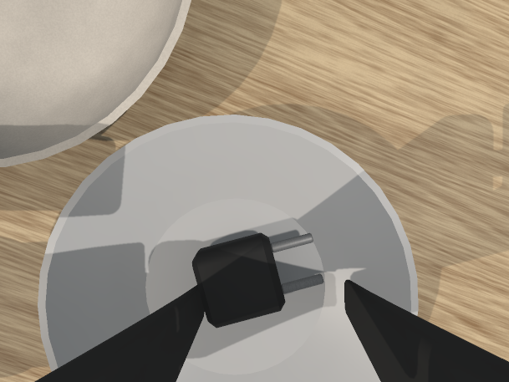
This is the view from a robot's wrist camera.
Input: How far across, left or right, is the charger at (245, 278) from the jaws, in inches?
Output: left by 0.5 in
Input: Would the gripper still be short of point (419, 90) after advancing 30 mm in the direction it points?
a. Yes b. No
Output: b
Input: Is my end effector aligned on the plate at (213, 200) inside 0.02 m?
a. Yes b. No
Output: b
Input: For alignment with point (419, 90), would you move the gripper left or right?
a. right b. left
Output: a
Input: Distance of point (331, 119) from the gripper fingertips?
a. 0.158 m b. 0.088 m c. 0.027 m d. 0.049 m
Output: b
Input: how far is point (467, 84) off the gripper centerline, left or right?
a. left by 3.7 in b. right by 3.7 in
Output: b
